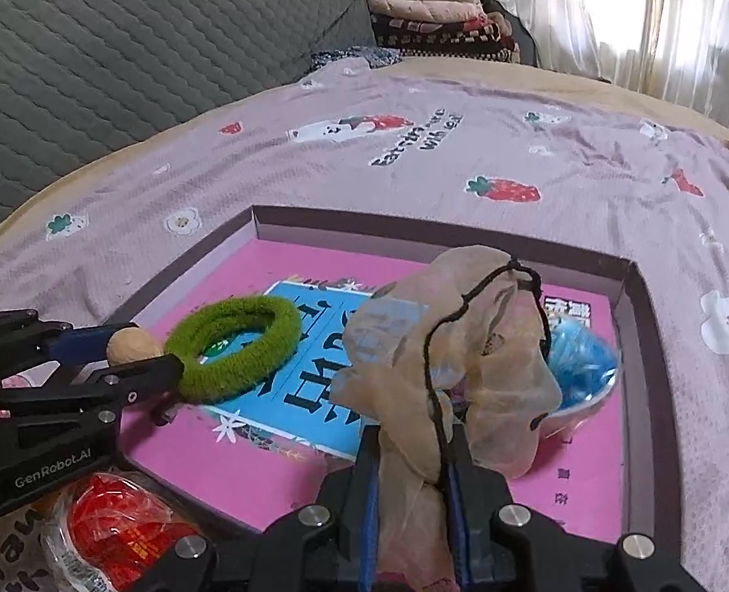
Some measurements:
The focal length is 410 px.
- Work out how far the crumpled beige gauze pouch @ (453, 374) is from the camera's viewpoint. Tell me briefly.
- 10.7cm.
- How far away does the spot at pixel (683, 228) sit from the point where this was shot? Tell me briefly.
- The spot at pixel (683, 228) sits about 31.9cm away.
- I need the depth offset of the spot at pixel (307, 329) relative to the spot at pixel (148, 521), please. Tell me briefly.
- by 12.9cm
- How much extra distance from the camera does the spot at pixel (125, 136) have compared with the spot at pixel (715, 531)? Tell me briefly.
- The spot at pixel (125, 136) is farther by 59.9cm.
- For the spot at pixel (126, 194) and the spot at pixel (153, 96), whose distance to the camera is larger? Tell me briefly.
- I'd go with the spot at pixel (153, 96).
